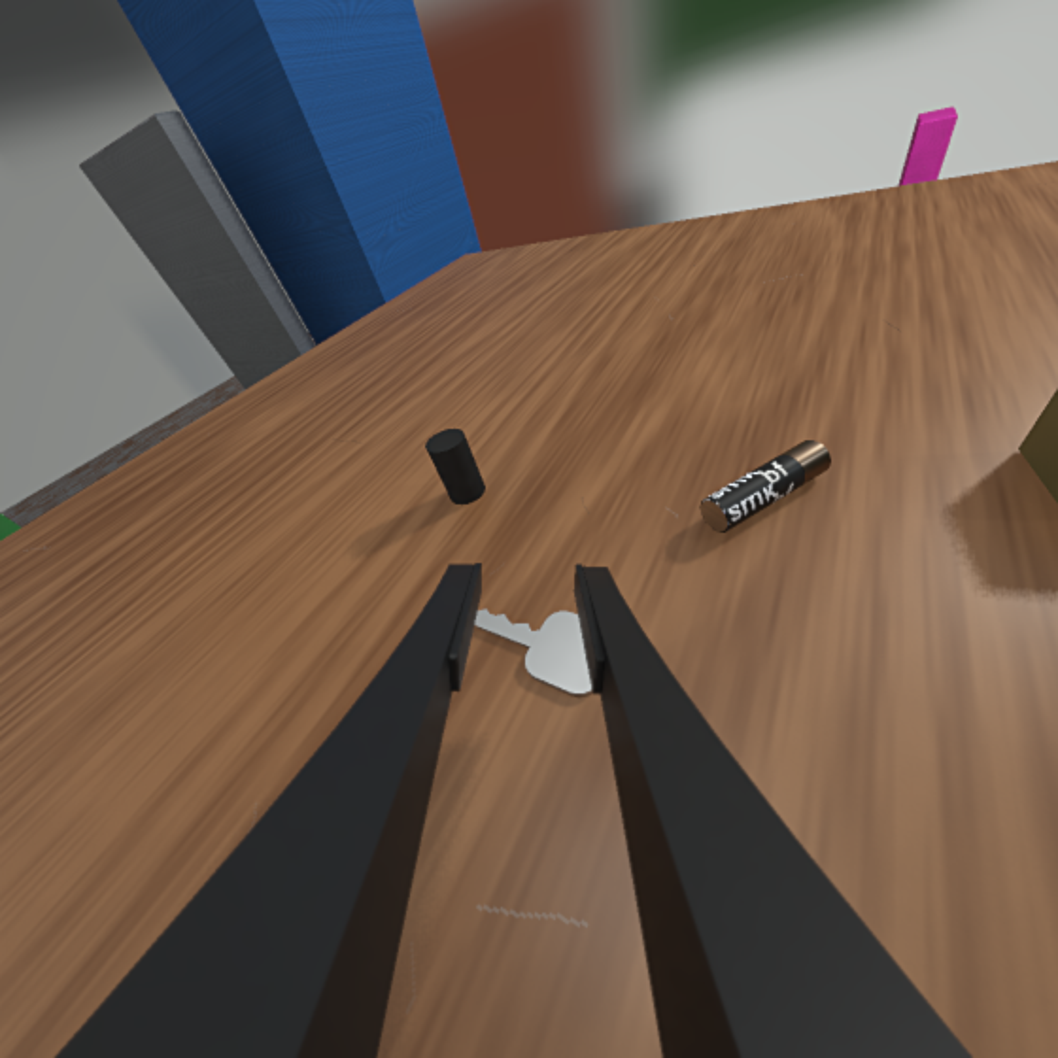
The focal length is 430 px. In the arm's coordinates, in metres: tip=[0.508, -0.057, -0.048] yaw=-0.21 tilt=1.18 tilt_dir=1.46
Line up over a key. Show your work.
Key: at (546, 648)
Going straight down, the gripper lands at: (553, 642)
Offset right in the picture: about -0.003 m
Offset up in the picture: about -0.003 m
Picture right, in the arm's axes = (cos(yaw), sin(yaw)) = (cos(-0.21), sin(-0.21)) = (0.978, -0.208)
Picture up, in the arm's axes = (-sin(yaw), cos(yaw)) = (0.208, 0.978)
Move = offset right * picture right + offset up * picture up = -0.003 * (0.978, -0.208) + (-0.003) * (0.208, 0.978) = (-0.004, -0.002) m
Target = tip + move = (0.508, -0.057) + (-0.004, -0.002) = (0.504, -0.059) m
Distance to move = sqrt((-0.004)^2 + (-0.002)^2) = 0.004 m
Lined up already (within 0.02 m)? 0.004 < 0.02, so yes
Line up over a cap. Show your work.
Cap: at (456, 465)
Going straight down, the gripper lands at: (553, 642)
Offset right in the picture: about -0.038 m
Offset up in the picture: about 0.084 m
Picture right, in the arm's axes = (cos(yaw), sin(yaw)) = (cos(-0.21), sin(-0.21)) = (0.978, -0.208)
Picture up, in the arm's axes = (-sin(yaw), cos(yaw)) = (0.208, 0.978)
Move = offset right * picture right + offset up * picture up = -0.038 * (0.978, -0.208) + 0.084 * (0.208, 0.978) = (-0.020, 0.090) m
Target = tip + move = (0.508, -0.057) + (-0.020, 0.090) = (0.488, 0.033) m
Distance to move = sqrt((-0.020)^2 + 0.090^2) = 0.092 m
Lined up already (within 0.02 m)? 0.092 >= 0.02, so no
